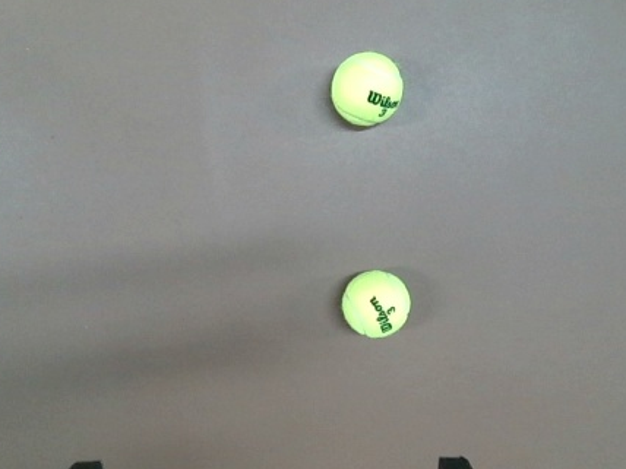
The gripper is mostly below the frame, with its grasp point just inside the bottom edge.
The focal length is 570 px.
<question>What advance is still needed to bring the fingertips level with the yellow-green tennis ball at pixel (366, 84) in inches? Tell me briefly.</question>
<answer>Looks like 14.6 inches.</answer>
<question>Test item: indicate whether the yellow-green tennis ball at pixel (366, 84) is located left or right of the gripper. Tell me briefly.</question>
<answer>The answer is right.</answer>
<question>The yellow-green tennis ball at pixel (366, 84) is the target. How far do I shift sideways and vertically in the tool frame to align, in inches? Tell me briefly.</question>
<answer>Shift 2.6 inches right and 7.1 inches up.</answer>
